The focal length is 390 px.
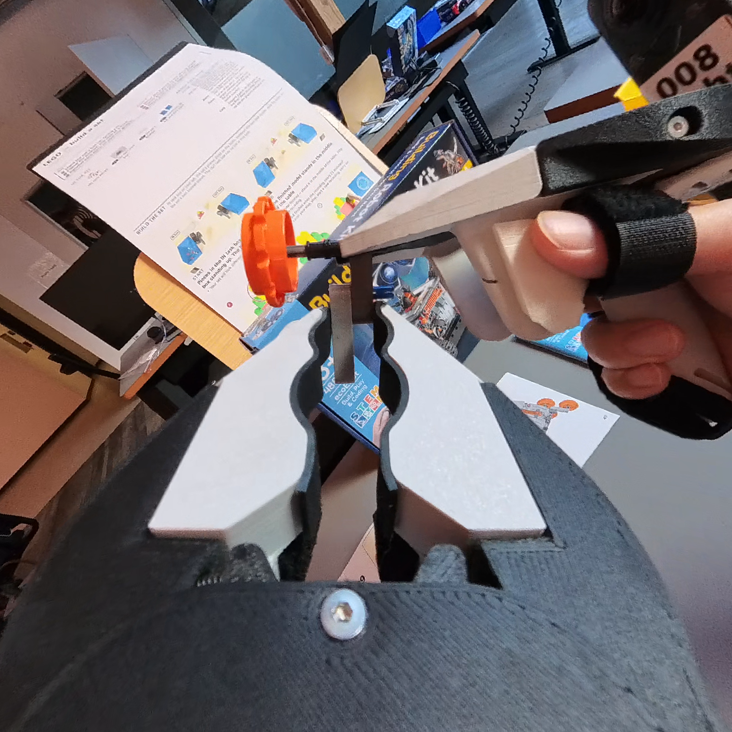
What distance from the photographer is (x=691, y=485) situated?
0.289 m

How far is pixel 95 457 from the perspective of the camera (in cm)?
402.6

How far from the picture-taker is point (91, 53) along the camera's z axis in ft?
9.753

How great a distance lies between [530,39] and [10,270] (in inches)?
207.01

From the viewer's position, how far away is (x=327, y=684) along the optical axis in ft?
0.152

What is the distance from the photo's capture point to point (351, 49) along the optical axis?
167.5 cm

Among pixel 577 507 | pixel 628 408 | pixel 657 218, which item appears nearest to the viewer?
pixel 577 507

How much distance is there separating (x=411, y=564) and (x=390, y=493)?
0.332 meters

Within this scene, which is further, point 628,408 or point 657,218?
point 628,408

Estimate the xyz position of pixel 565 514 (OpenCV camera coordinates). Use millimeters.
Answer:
(34, 25, 69)

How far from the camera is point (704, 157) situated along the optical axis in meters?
0.115

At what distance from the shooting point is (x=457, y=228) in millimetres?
124

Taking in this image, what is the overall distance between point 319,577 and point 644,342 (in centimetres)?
41.4

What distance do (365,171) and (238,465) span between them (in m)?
0.518

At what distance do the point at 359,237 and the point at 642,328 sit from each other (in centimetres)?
10.3

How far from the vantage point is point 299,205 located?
480 mm

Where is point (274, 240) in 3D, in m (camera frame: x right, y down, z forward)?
(-0.032, -0.043, 0.129)

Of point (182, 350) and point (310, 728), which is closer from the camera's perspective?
point (310, 728)

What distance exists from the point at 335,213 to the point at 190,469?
1.560 feet

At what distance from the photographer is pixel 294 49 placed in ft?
11.922

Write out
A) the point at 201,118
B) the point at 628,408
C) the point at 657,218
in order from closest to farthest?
the point at 657,218 → the point at 628,408 → the point at 201,118

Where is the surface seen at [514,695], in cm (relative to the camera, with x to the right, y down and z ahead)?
(1.6, 3.7, 4.6)

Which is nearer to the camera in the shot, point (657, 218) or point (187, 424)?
point (187, 424)
